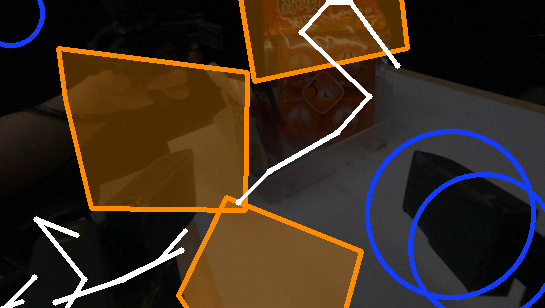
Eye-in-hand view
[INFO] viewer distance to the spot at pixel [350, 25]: 0.393 metres
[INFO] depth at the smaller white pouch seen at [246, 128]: 0.346 metres
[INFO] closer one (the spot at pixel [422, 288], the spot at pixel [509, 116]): the spot at pixel [422, 288]
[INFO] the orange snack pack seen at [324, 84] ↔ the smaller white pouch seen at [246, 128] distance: 0.145 metres
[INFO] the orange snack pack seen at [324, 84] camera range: 0.410 metres
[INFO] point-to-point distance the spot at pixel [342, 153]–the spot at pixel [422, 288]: 0.182 metres
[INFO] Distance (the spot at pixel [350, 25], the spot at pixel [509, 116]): 0.273 metres
